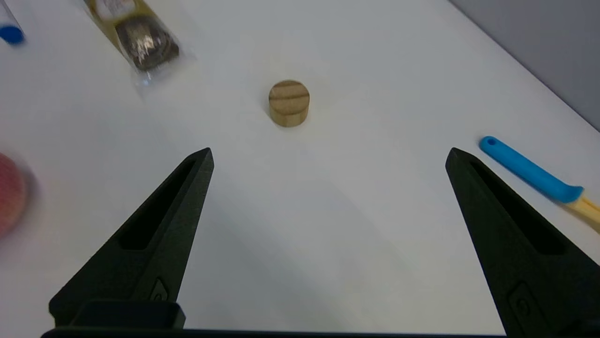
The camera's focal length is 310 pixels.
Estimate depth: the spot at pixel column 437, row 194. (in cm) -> about 26.7 centimetres
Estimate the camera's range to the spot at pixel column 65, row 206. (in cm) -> about 22.3 centimetres
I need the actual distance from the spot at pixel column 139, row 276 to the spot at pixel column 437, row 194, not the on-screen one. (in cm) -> about 25.1 centimetres
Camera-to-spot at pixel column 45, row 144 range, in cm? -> about 23.7 centimetres
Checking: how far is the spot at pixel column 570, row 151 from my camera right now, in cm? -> about 29.6 centimetres
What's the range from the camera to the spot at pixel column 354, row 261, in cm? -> about 23.9 centimetres
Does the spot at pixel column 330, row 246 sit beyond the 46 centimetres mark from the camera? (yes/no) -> no
